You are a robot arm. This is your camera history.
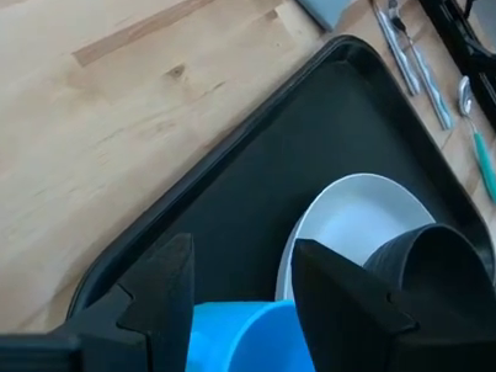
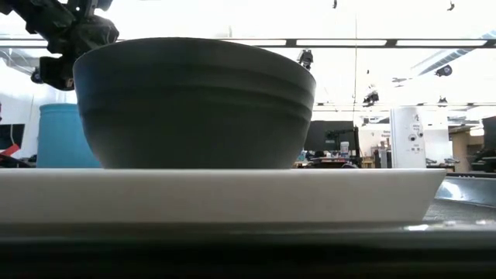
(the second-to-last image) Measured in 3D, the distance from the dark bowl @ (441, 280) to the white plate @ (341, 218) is one hundred three millimetres.
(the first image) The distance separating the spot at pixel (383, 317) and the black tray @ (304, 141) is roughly three hundred thirty-two millimetres.
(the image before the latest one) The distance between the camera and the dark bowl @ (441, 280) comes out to three hundred seventy-eight millimetres.
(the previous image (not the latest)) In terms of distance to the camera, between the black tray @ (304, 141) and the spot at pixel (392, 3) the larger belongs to the spot at pixel (392, 3).
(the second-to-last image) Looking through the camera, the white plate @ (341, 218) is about three hundred eighty-six millimetres away.
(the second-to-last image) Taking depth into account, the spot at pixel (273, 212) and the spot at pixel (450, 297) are one hundred eighty-three millimetres apart.
